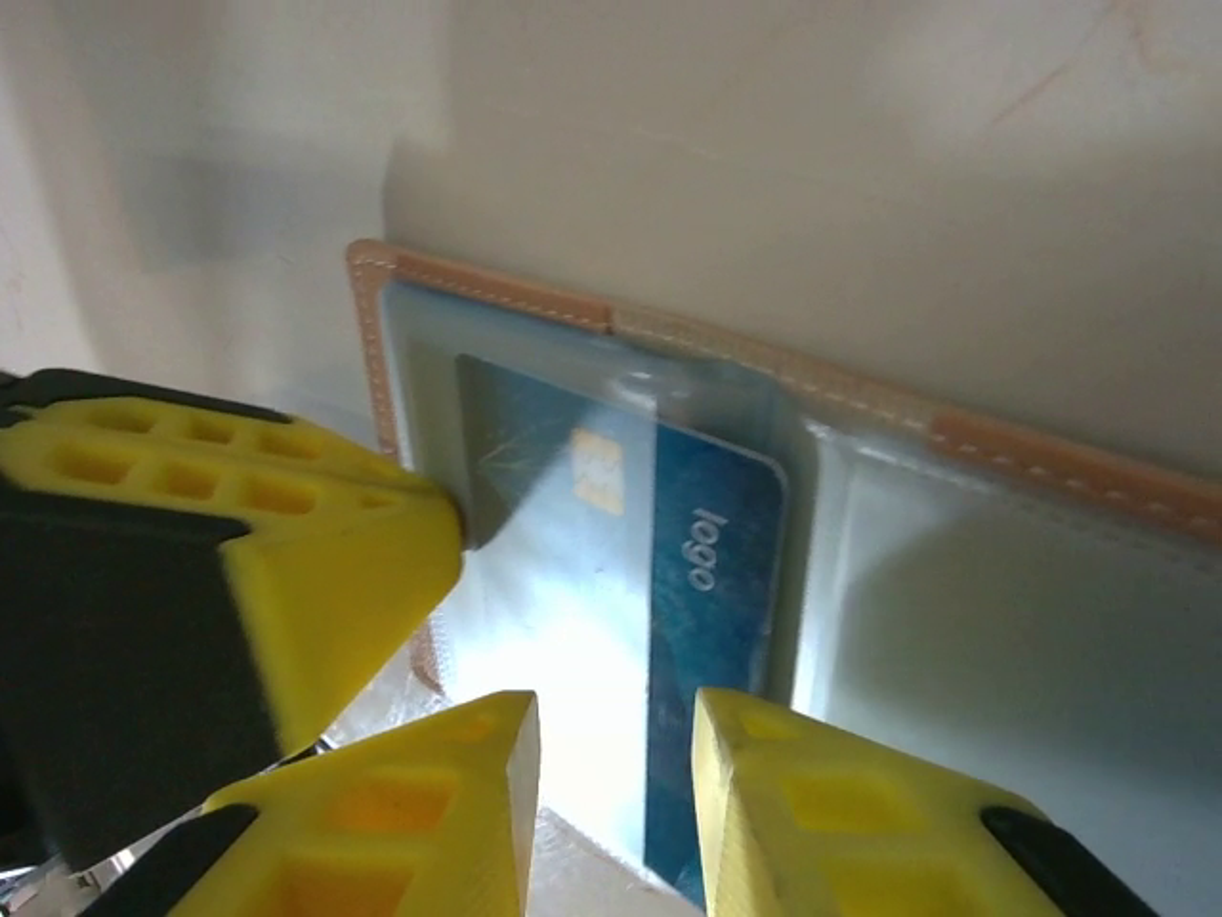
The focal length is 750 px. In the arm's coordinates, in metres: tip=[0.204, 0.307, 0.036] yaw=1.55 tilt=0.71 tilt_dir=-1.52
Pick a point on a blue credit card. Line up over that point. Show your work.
Blue credit card: at (659, 511)
Spot straight below the gripper: (699, 652)
Offset right in the image ≈ -0.008 m
Offset up in the image ≈ 0.020 m
Image right, in the arm's axes = (cos(yaw), sin(yaw)) = (cos(1.55), sin(1.55)) = (0.021, 1.000)
Image up, in the arm's axes = (-sin(yaw), cos(yaw)) = (-1.000, 0.021)
Move = offset right × image right + offset up × image up = -0.008 × (0.021, 1.000) + 0.020 × (-1.000, 0.021) = (-0.020, -0.008) m
Target = tip + move = (0.204, 0.307) + (-0.020, -0.008) = (0.184, 0.299) m
Distance to move = √((-0.020)² + (-0.008)²) = 0.022 m
Lined up before the move (within 0.02 m)? 0.022 ≥ 0.02, so no
